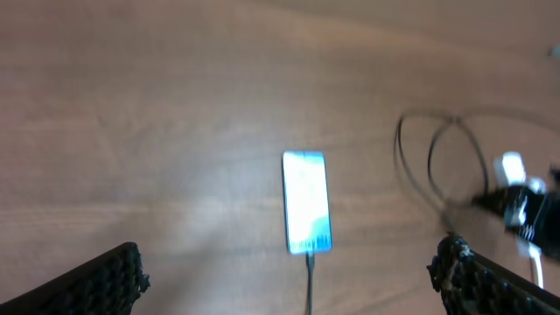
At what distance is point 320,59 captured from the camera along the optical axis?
1.795ft

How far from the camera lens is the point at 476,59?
69.5cm

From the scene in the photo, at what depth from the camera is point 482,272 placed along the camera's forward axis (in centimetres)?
7.4

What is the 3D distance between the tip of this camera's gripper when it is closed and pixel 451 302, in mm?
54

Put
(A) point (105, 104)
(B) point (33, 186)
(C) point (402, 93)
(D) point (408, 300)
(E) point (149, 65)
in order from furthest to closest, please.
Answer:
1. (C) point (402, 93)
2. (D) point (408, 300)
3. (E) point (149, 65)
4. (A) point (105, 104)
5. (B) point (33, 186)

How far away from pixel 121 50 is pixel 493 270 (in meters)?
0.509

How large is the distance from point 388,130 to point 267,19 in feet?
1.036

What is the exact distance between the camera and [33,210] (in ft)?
1.168

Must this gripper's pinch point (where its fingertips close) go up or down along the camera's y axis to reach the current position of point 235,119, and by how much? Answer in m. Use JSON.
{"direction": "up", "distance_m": 0.098}

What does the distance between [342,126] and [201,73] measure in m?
0.265

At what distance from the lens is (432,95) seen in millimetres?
619

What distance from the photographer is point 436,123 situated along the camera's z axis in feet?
1.980

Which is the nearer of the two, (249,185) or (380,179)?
(249,185)

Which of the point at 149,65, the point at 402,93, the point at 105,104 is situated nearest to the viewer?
the point at 105,104

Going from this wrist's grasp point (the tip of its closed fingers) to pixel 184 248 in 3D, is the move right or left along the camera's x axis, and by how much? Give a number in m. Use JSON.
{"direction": "left", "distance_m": 0.136}

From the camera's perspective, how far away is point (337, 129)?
523 millimetres

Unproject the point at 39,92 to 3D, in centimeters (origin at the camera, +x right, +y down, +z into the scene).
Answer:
(-33.2, -9.1, 38.7)

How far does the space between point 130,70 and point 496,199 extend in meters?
0.622

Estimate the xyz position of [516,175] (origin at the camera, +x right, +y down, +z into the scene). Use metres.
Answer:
(0.511, 0.037, 0.609)

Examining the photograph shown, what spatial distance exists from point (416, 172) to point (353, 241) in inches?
7.79

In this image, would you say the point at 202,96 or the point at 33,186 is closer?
the point at 33,186

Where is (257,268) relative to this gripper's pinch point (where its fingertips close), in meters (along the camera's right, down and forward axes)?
(-0.034, 0.131, 0.330)

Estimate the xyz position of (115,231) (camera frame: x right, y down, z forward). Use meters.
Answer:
(-0.223, 0.098, 0.379)

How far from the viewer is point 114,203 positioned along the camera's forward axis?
385mm

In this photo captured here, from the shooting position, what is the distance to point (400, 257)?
505 mm

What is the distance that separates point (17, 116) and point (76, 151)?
0.085 meters

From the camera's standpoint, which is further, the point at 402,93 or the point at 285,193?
the point at 402,93
